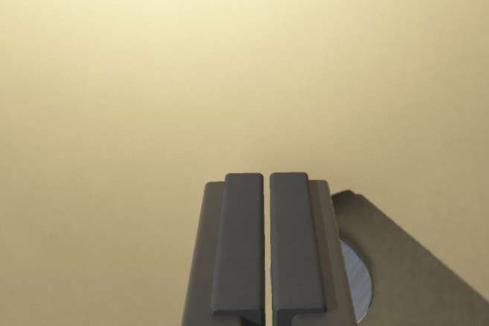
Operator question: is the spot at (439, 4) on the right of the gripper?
yes

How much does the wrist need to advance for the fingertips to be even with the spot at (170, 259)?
about 1.4 cm

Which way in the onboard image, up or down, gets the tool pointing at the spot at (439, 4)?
up

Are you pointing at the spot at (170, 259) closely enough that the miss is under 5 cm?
yes

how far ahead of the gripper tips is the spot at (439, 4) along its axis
about 0.6 cm

